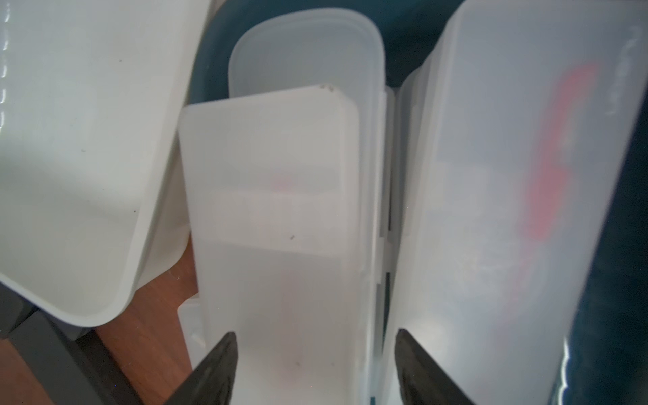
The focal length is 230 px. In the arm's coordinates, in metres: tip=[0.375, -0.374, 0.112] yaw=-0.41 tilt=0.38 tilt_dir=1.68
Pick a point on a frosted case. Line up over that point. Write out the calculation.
Frosted case: pixel (280, 228)
Where the gripper would land: (328, 302)
Error right in the image: about -0.016 m
Error up in the image: about 0.043 m
Image right, in the arm's axes = (cos(yaw), sin(yaw)) = (cos(-0.41), sin(-0.41)) = (0.917, -0.399)
Image up, in the arm's axes = (-sin(yaw), cos(yaw)) = (0.399, 0.917)
Move = error right * image right + error up * image up = -0.016 * (0.917, -0.399) + 0.043 * (0.399, 0.917) = (0.002, 0.046) m
Target = tip + move = (0.375, -0.374) + (0.002, 0.046) = (0.377, -0.328) m
Length of the move = sqrt(0.002^2 + 0.046^2) = 0.046 m
Lined up before the move (within 0.02 m)? 0.046 >= 0.02, so no
